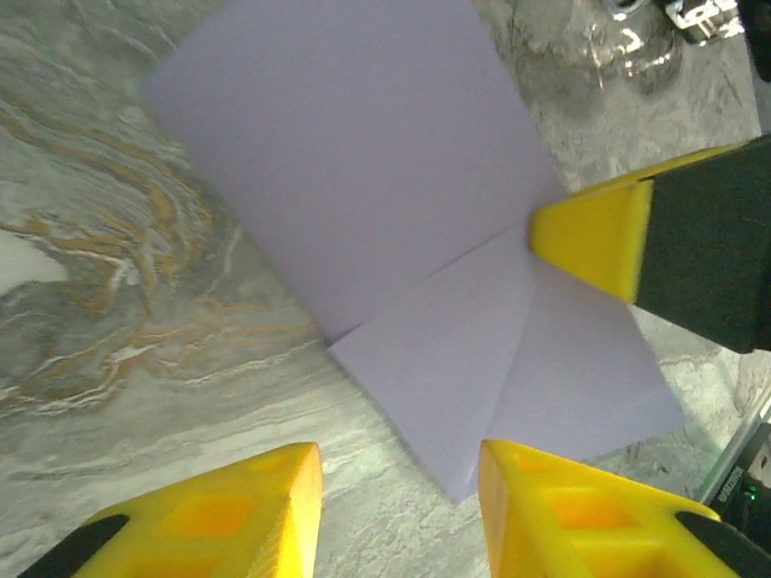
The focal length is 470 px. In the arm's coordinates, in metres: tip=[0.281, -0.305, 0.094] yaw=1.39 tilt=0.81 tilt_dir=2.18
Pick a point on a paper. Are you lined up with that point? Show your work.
Paper: pixel (363, 129)
Spot straight below the gripper: (256, 412)
Gap right in the image ≈ 0.024 m
Gap up in the image ≈ 0.094 m
Image right, in the arm's axes = (cos(yaw), sin(yaw)) = (cos(1.39), sin(1.39)) = (0.180, 0.984)
Image up, in the arm's axes = (-sin(yaw), cos(yaw)) = (-0.984, 0.180)
Move = gap right · image right + gap up · image up = 0.024 · (0.180, 0.984) + 0.094 · (-0.984, 0.180) = (-0.088, 0.041) m
Goal = tip + move = (0.281, -0.305) + (-0.088, 0.041) = (0.193, -0.264) m
Distance to move = √((-0.088)² + 0.041²) = 0.097 m
Lined up (within 0.02 m)? 0.097 ≥ 0.02, so no
